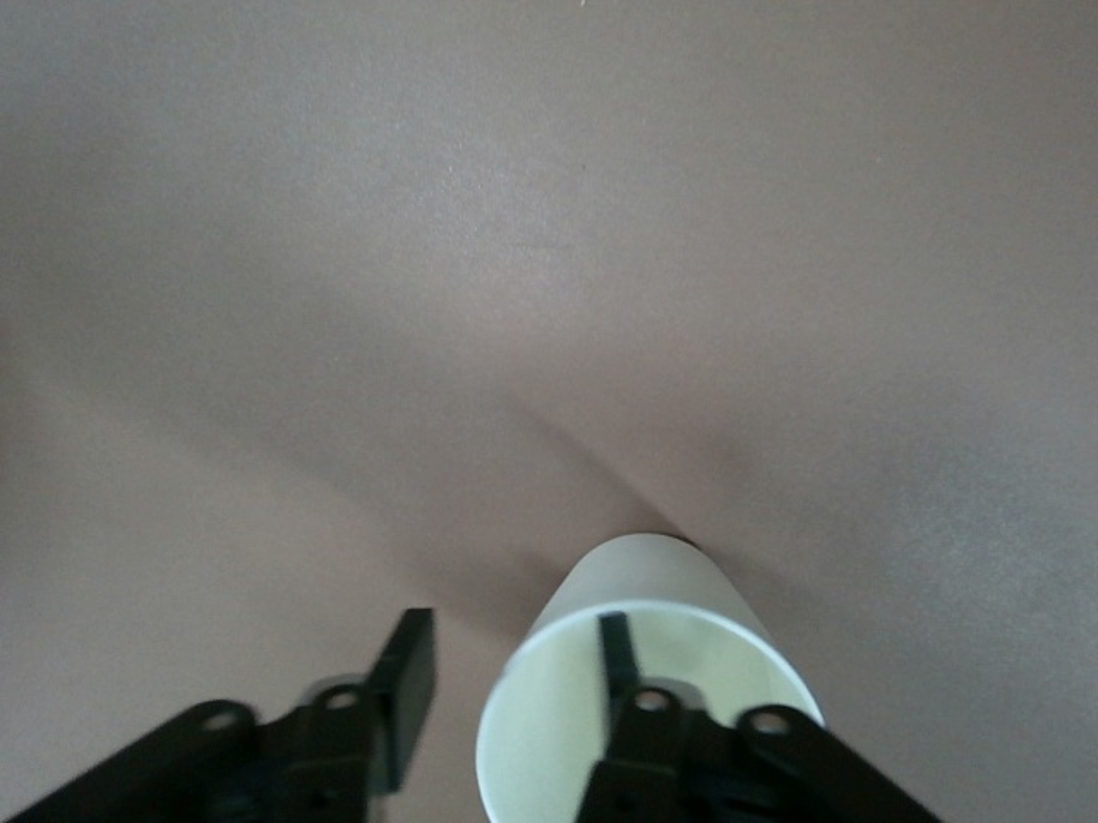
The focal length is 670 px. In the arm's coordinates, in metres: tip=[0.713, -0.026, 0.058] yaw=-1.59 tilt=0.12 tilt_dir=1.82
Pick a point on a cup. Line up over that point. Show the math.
Cup: pixel (555, 720)
Where the gripper would land: (512, 670)
Error right in the image ~ 0.007 m
Error up in the image ~ -0.026 m
Image right, in the arm's axes = (cos(yaw), sin(yaw)) = (cos(-1.59), sin(-1.59)) = (-0.019, -1.000)
Image up, in the arm's axes = (-sin(yaw), cos(yaw)) = (1.000, -0.019)
Move = error right * image right + error up * image up = 0.007 * (-0.019, -1.000) + (-0.026) * (1.000, -0.019) = (-0.026, -0.007) m
New position = tip + move = (0.713, -0.026) + (-0.026, -0.007) = (0.687, -0.033) m
Length of the move = sqrt((-0.026)**2 + (-0.007)**2) = 0.027 m
Lined up before the move (within 0.02 m)? 0.027 >= 0.02, so no
